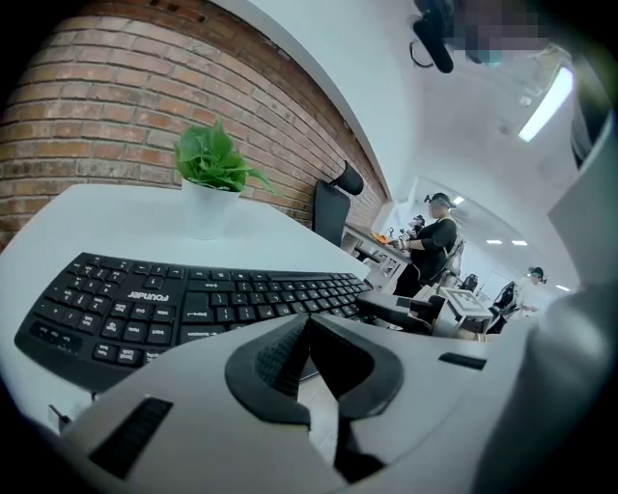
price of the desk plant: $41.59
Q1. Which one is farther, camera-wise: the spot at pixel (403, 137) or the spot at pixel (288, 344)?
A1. The spot at pixel (403, 137).

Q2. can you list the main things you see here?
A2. there's a keyboard, a potted plant, a white table, a brick wall, some people in the background, ceiling lights and a gripper's jaws.

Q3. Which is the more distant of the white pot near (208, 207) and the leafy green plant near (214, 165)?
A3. The white pot.

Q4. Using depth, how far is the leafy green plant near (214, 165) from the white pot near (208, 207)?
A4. 6.5 cm.

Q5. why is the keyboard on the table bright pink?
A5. it's black, not pink

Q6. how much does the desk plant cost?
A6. the desk plant costs $41.59.

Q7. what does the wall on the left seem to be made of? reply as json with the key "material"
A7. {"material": "brick"}

